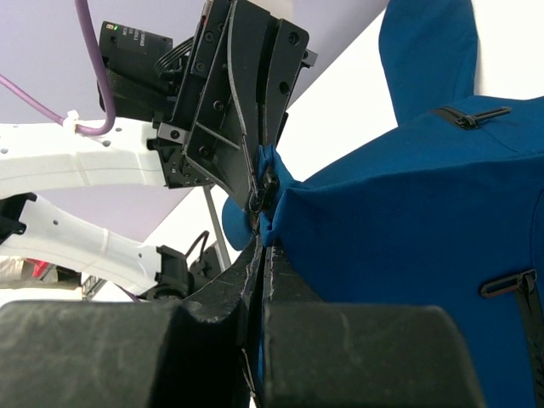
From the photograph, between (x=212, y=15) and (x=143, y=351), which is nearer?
(x=143, y=351)

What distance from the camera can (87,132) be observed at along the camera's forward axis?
310mm

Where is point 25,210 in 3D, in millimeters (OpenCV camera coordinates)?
(-289, 9, 377)

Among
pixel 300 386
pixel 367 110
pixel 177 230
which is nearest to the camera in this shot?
pixel 300 386

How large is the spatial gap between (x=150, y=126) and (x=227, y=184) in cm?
18.3

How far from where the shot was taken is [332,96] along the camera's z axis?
62.2cm

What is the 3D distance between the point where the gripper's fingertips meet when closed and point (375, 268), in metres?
0.060

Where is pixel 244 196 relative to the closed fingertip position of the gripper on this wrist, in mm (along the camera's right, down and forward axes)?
(-11, -21, 10)

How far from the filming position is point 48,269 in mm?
1373

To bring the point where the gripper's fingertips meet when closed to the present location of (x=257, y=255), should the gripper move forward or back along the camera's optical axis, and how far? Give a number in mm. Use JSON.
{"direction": "back", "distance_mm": 33}

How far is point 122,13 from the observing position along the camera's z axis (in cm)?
54.2

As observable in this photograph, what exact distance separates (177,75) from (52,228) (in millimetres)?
278

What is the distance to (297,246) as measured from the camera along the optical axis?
146mm

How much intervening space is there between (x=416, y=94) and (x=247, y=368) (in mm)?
512

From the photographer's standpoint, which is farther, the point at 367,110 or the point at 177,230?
the point at 177,230

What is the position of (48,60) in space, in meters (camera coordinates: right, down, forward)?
(-0.386, -0.237, 0.553)

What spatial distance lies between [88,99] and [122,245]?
1.024 ft

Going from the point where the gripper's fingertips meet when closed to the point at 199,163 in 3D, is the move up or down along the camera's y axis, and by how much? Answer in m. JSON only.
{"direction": "up", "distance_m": 0.042}

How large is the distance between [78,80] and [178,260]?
366 mm

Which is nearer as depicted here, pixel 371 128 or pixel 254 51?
pixel 254 51

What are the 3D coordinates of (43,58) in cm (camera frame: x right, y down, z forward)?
(-39.1, -24.0, 55.0)

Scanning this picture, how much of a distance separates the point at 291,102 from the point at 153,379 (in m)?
0.724

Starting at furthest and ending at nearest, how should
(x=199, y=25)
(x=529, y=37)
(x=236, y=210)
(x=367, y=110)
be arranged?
(x=367, y=110) > (x=529, y=37) > (x=199, y=25) > (x=236, y=210)

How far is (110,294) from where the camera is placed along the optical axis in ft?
2.924

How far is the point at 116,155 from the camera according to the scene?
31.2 centimetres

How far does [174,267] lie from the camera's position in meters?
0.531

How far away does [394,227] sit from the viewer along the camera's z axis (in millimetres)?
169
